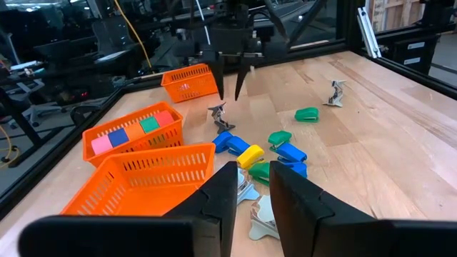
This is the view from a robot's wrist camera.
- fingertips to the empty orange basket at (153, 171): 24 centimetres
- fingertips to the grey staple remover at (263, 218): 12 centimetres
